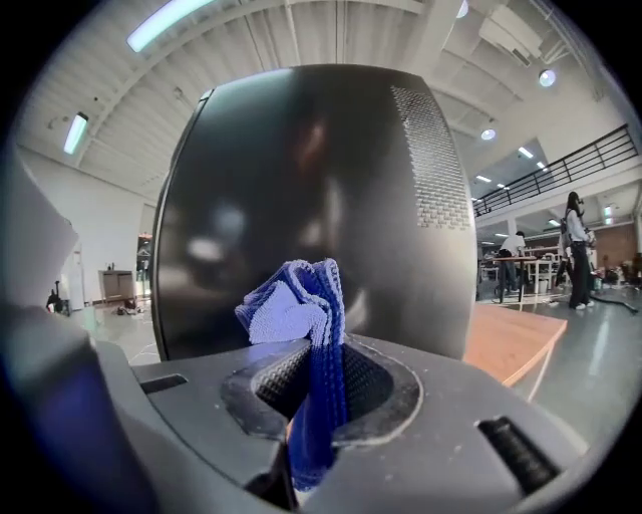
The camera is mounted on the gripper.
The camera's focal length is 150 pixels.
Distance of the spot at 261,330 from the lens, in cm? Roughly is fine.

Estimated at 8 centimetres.

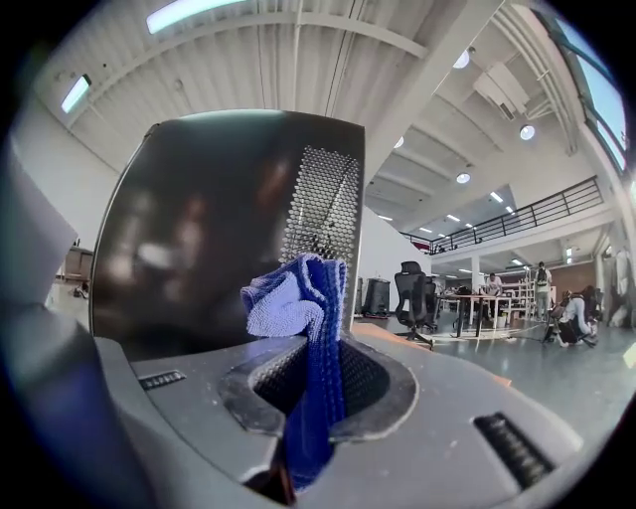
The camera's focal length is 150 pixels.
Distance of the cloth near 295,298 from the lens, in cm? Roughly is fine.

Estimated at 10 centimetres.

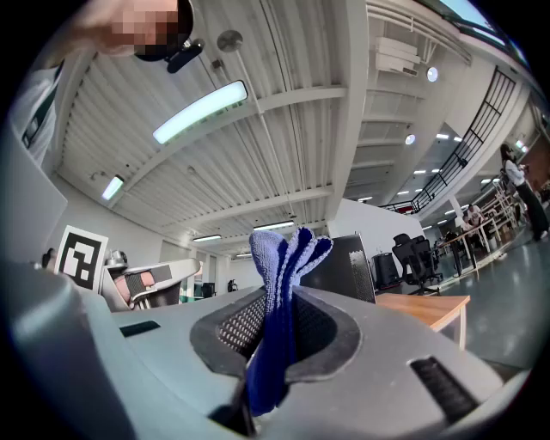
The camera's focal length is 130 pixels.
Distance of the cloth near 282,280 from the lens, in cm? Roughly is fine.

Estimated at 9 centimetres.

